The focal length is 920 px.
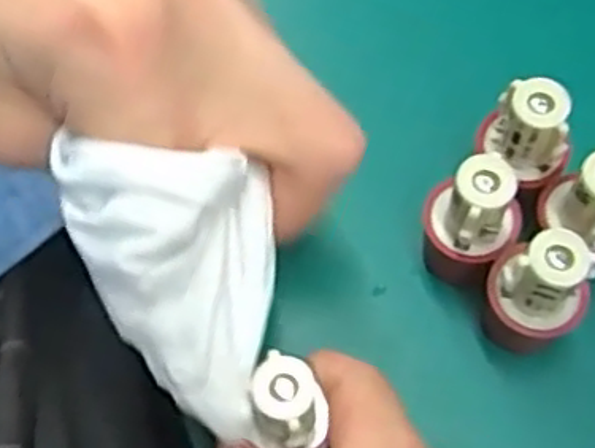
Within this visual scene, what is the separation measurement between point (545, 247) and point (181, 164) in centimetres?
8.3

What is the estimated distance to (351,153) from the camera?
20.9cm

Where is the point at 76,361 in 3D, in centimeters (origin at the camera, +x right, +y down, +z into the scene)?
(-8.4, 5.2, 34.9)

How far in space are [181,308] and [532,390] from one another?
0.314 ft

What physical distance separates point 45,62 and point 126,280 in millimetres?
46

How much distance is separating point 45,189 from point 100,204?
0.19 metres

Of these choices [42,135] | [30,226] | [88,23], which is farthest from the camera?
[30,226]

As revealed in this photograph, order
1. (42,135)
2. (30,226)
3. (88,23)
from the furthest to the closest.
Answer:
1. (30,226)
2. (42,135)
3. (88,23)

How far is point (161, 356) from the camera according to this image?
197mm

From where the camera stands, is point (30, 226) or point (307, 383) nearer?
point (307, 383)

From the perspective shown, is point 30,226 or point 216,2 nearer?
point 216,2

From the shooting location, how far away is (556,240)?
0.20m

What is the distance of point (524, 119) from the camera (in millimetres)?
219

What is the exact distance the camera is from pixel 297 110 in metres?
0.20

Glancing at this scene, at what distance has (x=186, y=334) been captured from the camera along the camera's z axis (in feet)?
0.65

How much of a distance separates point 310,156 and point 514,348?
7.7 centimetres

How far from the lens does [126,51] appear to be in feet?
0.59

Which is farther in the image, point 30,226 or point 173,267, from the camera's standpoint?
point 30,226

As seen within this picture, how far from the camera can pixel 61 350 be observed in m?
0.34

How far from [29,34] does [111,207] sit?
37 millimetres

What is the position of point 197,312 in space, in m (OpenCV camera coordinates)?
(-0.022, 0.019, 0.199)

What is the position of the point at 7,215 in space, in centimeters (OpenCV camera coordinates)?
(-11.3, -0.3, 35.8)

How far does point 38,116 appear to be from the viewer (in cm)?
19.9
